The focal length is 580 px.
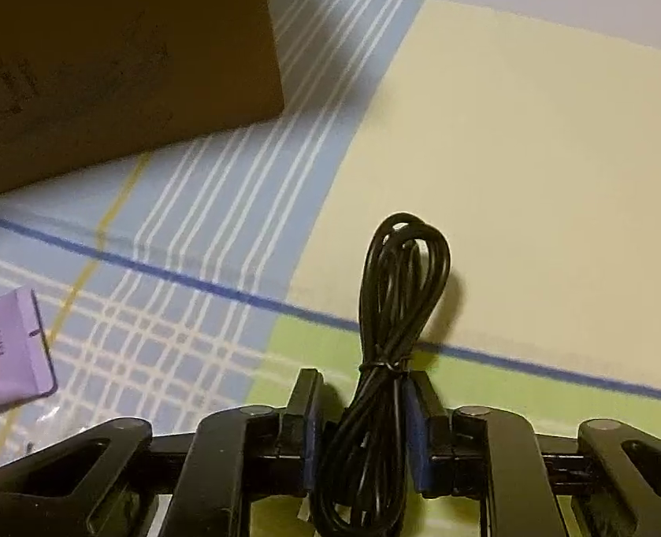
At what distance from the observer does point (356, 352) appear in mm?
179

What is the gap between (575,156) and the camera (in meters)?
0.209

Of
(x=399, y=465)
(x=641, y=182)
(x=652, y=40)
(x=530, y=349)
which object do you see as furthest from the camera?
(x=652, y=40)

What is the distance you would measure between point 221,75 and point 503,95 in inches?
4.45

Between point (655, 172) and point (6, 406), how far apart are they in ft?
0.832

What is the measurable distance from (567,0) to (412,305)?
0.209 meters

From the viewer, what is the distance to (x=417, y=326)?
0.466 feet

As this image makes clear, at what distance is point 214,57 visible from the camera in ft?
0.637

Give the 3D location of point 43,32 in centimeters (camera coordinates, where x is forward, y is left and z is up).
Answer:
(16.4, 9.4, 7.5)

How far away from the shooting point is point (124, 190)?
0.714ft

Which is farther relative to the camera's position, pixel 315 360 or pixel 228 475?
pixel 315 360

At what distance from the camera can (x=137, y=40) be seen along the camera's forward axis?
179mm

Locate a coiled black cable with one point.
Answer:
(388, 330)

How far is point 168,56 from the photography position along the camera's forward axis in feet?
0.617

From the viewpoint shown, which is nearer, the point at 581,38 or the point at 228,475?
the point at 228,475

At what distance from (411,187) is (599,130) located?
0.275ft

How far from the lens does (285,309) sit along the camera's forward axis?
0.618ft

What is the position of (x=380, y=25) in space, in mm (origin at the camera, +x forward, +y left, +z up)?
(255, -22, 112)
